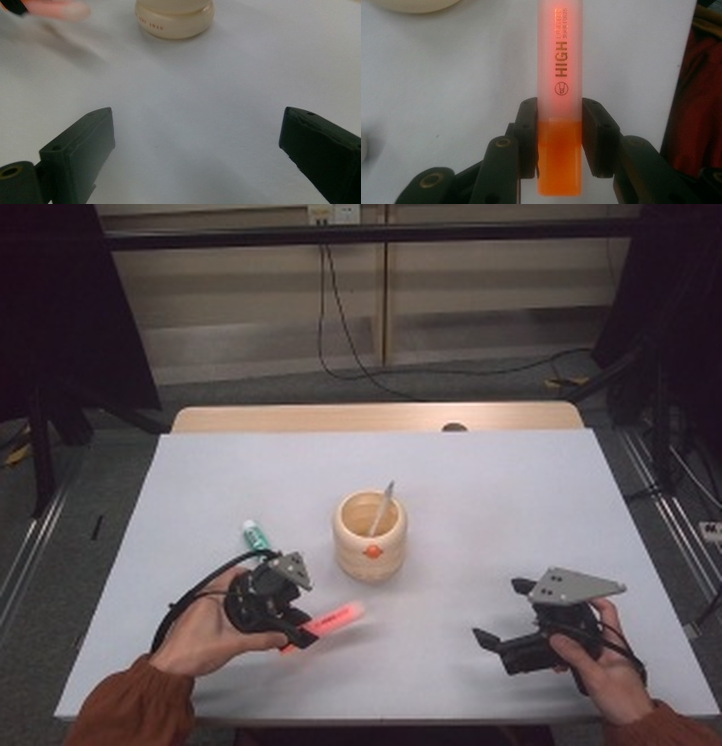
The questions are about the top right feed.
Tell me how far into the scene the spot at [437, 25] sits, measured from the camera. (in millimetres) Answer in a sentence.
Seen from the camera, the spot at [437, 25] lies at a depth of 137 millimetres.
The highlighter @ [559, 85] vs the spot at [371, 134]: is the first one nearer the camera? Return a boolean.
True
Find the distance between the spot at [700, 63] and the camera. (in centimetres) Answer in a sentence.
The camera sees the spot at [700, 63] at a depth of 22.7 centimetres.
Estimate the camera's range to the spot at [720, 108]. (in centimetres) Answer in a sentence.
The camera sees the spot at [720, 108] at a depth of 21.2 centimetres.
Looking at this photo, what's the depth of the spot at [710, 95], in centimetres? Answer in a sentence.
From where the picture was taken, the spot at [710, 95] is about 21.8 centimetres away.
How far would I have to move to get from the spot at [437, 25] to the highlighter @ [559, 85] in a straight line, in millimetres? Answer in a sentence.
The vector from the spot at [437, 25] to the highlighter @ [559, 85] has a length of 114 millimetres.
